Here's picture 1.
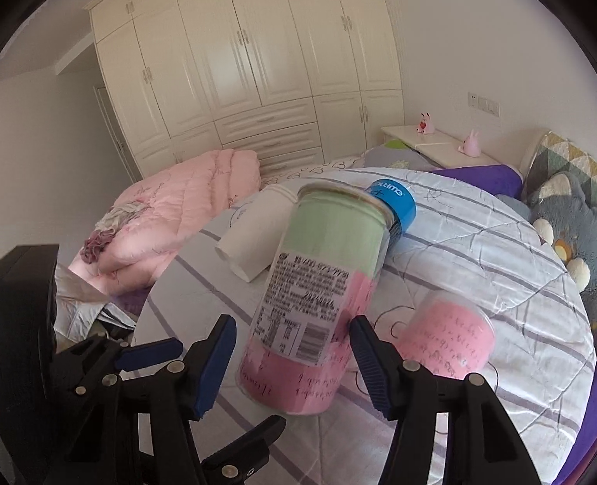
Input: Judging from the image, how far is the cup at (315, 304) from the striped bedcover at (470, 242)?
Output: 22.5 cm
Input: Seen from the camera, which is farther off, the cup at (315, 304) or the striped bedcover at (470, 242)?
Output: the striped bedcover
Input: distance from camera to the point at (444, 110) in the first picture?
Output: 119.8 cm
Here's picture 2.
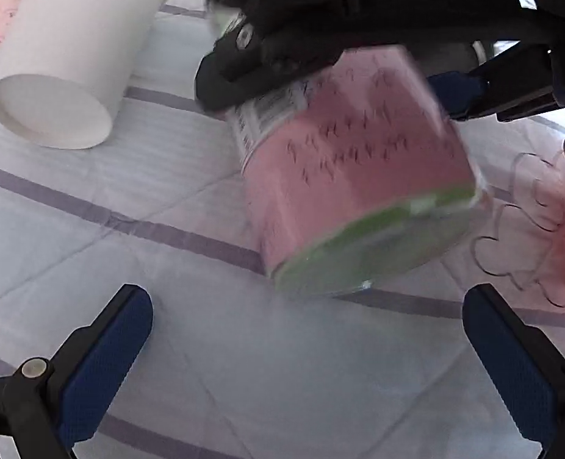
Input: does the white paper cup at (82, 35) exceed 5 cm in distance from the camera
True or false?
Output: true
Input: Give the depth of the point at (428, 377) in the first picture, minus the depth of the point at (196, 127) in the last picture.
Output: -8.3 cm
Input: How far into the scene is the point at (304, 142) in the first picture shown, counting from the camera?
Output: 184.2 cm
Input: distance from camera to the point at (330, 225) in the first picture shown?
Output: 12.7 cm
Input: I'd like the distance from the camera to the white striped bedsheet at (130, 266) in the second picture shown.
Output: 12.0 cm
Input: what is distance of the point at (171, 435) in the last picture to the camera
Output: 9.9 cm
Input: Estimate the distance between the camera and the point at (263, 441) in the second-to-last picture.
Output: 8.1 cm
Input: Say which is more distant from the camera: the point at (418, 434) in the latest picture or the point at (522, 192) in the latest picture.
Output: the point at (522, 192) in the latest picture
